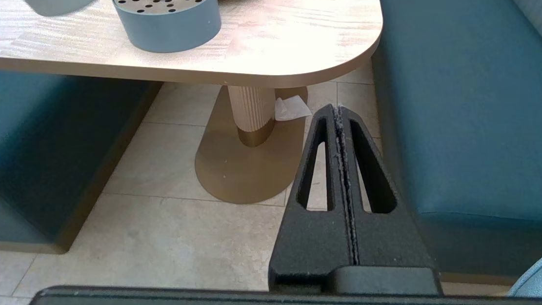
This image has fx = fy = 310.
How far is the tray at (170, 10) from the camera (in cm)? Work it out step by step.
True size ~ 11.1 cm
Edge pixels: (120, 18), (217, 3)
Size in the image = sqrt((217 - 120)**2 + (18 - 3)**2) = 98 px
Depth = focal length * true size / size in the image = 310 * 11.1 / 98 = 35.1 cm
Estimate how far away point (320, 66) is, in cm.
35.8
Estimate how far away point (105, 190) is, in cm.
105.8
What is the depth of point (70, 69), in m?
0.36
